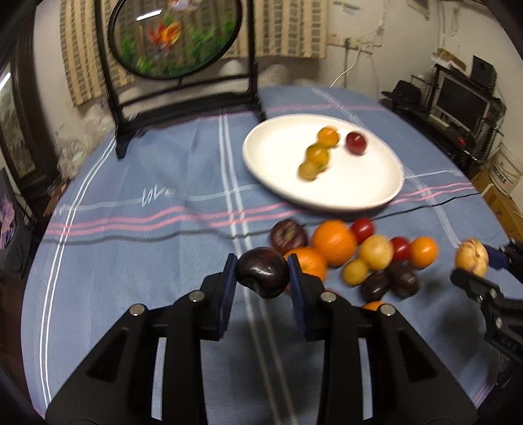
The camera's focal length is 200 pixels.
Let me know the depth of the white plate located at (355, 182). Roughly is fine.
Roughly 28 cm from the viewpoint.

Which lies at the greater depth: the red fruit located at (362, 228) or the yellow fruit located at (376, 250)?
The red fruit sits farther back.

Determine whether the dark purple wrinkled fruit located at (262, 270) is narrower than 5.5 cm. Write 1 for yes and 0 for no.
1

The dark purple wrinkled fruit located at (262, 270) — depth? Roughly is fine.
10 cm.

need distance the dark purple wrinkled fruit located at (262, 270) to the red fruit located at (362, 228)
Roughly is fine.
Roughly 15 cm in a straight line.

